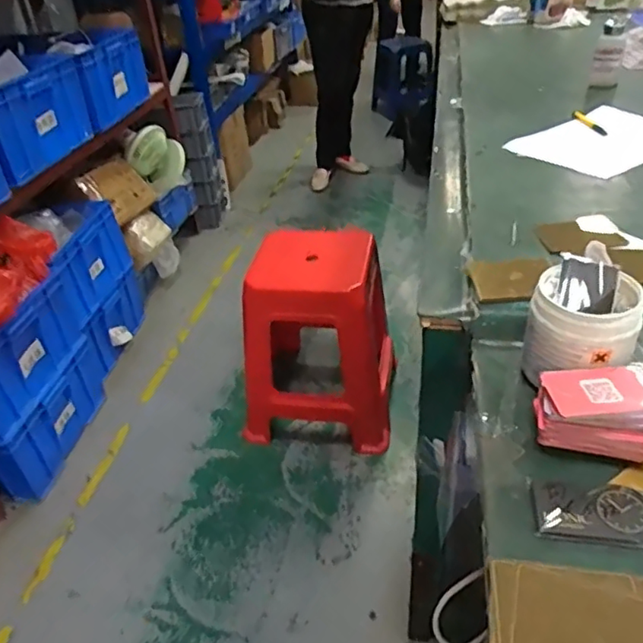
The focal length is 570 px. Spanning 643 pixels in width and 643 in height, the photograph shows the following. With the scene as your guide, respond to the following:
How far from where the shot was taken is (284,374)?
5.434 feet

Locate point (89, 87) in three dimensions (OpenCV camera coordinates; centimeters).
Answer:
(-68.9, -69.4, 166.7)

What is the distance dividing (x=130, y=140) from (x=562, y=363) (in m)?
2.160

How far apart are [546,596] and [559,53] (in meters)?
1.722

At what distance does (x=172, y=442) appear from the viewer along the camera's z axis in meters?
1.609

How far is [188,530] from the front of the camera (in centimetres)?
132.9

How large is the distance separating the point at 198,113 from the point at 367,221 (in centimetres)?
84.3

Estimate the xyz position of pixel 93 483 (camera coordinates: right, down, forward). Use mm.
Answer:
(-570, 406, 1415)

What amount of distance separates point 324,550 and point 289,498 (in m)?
0.151

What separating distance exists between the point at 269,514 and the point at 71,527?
47.0 centimetres

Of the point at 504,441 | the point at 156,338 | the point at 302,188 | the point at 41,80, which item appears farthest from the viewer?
the point at 302,188

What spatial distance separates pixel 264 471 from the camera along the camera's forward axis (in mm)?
1391

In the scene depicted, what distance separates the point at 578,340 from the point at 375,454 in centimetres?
103.9

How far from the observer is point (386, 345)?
1.548 metres

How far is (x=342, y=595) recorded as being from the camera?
46.32 inches

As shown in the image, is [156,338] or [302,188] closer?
[156,338]

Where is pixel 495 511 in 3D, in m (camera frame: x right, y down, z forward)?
(0.140, 0.154, 0.463)

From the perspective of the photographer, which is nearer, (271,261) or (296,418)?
(271,261)

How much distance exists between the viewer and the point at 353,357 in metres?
1.351

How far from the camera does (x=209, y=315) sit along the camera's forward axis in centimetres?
210.2

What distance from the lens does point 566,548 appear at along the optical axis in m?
0.434

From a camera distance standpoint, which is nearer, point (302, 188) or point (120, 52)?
point (120, 52)

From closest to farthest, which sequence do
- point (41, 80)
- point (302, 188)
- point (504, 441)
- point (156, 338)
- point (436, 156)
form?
1. point (504, 441)
2. point (436, 156)
3. point (41, 80)
4. point (156, 338)
5. point (302, 188)
